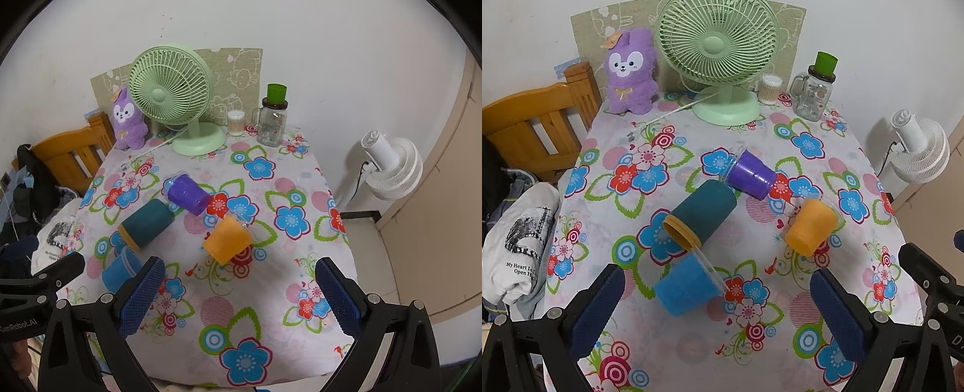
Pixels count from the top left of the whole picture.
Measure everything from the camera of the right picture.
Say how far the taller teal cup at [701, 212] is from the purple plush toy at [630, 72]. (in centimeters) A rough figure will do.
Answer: 38 cm
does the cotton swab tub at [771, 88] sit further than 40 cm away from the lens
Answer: yep
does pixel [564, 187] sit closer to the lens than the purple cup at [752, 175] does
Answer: nope
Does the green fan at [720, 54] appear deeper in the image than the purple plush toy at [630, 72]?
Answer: nope
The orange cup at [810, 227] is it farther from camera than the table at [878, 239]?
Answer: nope
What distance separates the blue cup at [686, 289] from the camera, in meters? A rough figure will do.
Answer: 0.25 m
